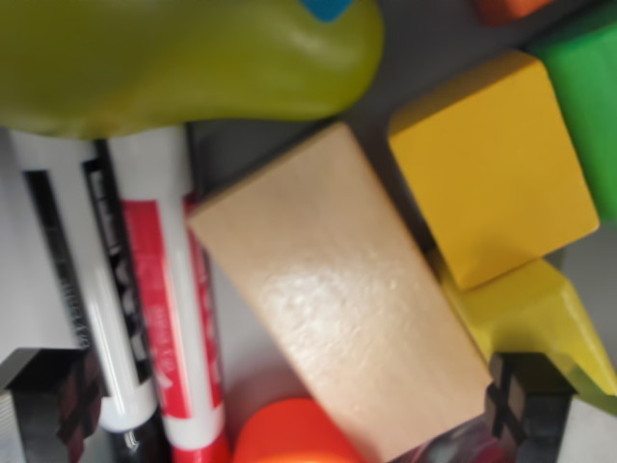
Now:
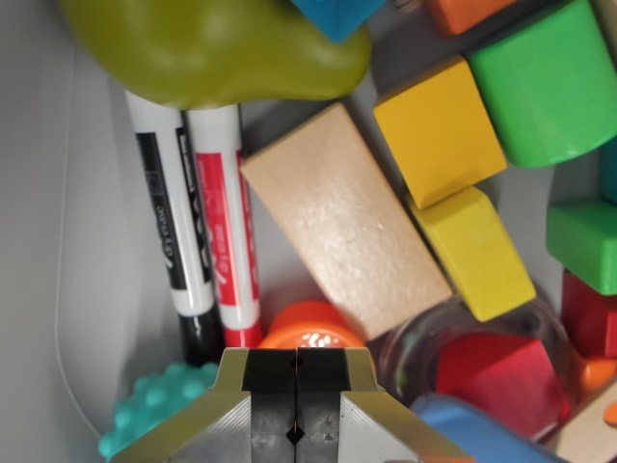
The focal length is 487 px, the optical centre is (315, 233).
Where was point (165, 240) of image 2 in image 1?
[76, 327]
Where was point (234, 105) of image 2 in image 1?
[175, 128]
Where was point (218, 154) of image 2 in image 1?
[152, 202]
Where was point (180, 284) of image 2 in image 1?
[101, 389]
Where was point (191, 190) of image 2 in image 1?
[113, 252]
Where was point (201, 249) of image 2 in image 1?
[133, 336]
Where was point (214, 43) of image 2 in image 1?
[110, 22]
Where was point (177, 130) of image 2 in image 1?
[86, 165]
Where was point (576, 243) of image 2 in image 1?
out of view
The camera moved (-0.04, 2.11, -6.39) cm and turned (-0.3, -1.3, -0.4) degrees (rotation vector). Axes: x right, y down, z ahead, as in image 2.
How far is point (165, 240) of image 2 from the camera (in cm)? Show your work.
Same point in image 1: (76, 327)
Lens distortion: small
With the camera's turn undone = (76, 327) rotated by (0.3, 1.3, 0.4) degrees = (89, 322)
Shift in y = 322 - 240 = 82 px
Pixels from centre = 322 - 233 = 89 px
Depth = (focal length * move down - pixels from centre * move ahead) / shift = (487 * 2.11 - 89 * (-6.39)) / 82 = (1027.57 - (-568.71)) / 82 = 1596.28 / 82 = 19.5 cm
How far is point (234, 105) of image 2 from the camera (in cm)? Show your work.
Same point in image 1: (175, 128)
Lens distortion: small
With the camera's turn undone = (175, 128) rotated by (0.3, 1.3, 0.4) degrees = (187, 125)
Shift in x = 187 - 234 = -47 px
Pixels from centre = 187 - 315 = -128 px
Depth = (focal length * move right - pixels from centre * move ahead) / shift = (487 * (-0.04) - (-128) * (-6.39)) / (-47) = (-19.48 - 817.92) / (-47) = -837.4 / (-47) = 17.8 cm
